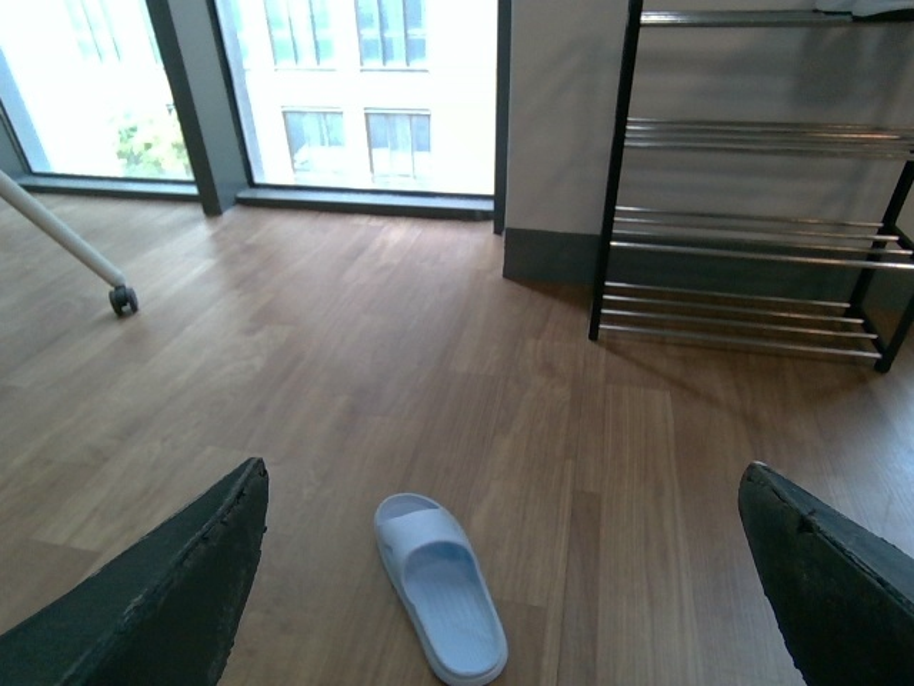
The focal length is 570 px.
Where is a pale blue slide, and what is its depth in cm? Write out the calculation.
Location: (426, 553)
Edges: (404, 606), (480, 571)
Size in pixels = sqrt((480 - 404)**2 + (606 - 571)**2) = 84 px
Actual size ~ 9.2 cm
Distance from the camera = focal length * actual size / size in pixels = 570 * 9.2 / 84 = 62.4 cm
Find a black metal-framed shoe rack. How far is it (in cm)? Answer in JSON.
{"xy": [830, 327], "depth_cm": 112.4}
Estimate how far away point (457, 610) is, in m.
0.61
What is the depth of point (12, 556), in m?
0.69
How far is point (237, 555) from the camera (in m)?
0.09
